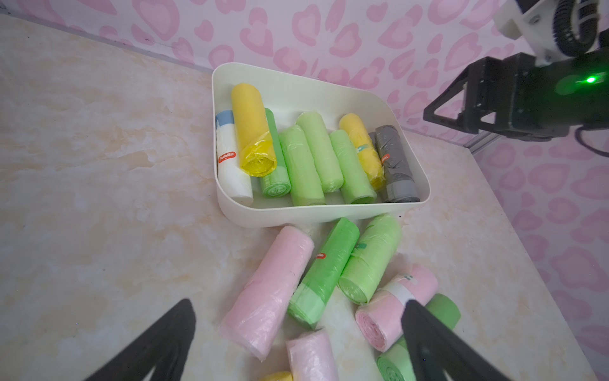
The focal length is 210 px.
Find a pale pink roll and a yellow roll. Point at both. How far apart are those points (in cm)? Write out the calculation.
Pale pink roll: at (250, 324), depth ≈ 21.4 cm
Yellow roll: at (254, 140), depth ≈ 27.1 cm
Difference in the image plane ≈ 18.5 cm
Depth difference = 27.1 − 21.4 = 5.7 cm
Distance = √(difference in the image plane² + depth difference²) = √(18.5² + 5.7²) = 19.4 cm
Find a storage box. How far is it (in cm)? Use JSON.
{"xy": [292, 94], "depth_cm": 41.7}
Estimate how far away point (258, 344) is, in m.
0.210
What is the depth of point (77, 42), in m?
0.355
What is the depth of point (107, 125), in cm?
30.7
